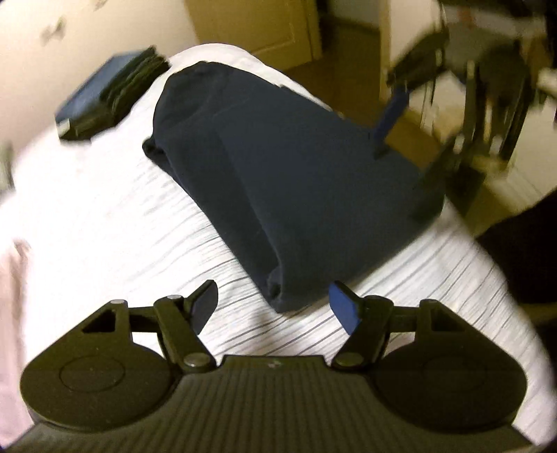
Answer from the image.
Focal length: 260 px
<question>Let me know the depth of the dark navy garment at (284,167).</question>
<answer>I'd say 27.3 centimeters.</answer>
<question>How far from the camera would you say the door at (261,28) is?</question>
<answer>Depth: 122.6 centimeters.</answer>
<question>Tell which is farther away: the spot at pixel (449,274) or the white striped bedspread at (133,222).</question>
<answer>I think the white striped bedspread at (133,222).</answer>
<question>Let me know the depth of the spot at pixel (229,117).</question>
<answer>Around 33.7 centimeters.</answer>
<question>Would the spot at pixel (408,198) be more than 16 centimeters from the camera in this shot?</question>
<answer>yes</answer>
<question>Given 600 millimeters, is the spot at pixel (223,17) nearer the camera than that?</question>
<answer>no</answer>
